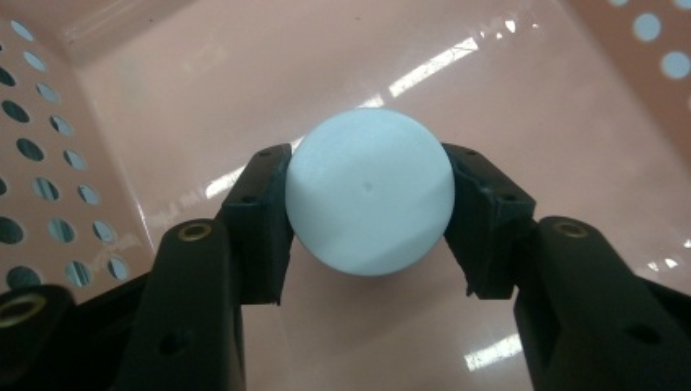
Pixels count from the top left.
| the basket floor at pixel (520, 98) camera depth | 136 mm |
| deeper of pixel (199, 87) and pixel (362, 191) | pixel (199, 87) |
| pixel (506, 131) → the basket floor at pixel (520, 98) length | 14 mm |
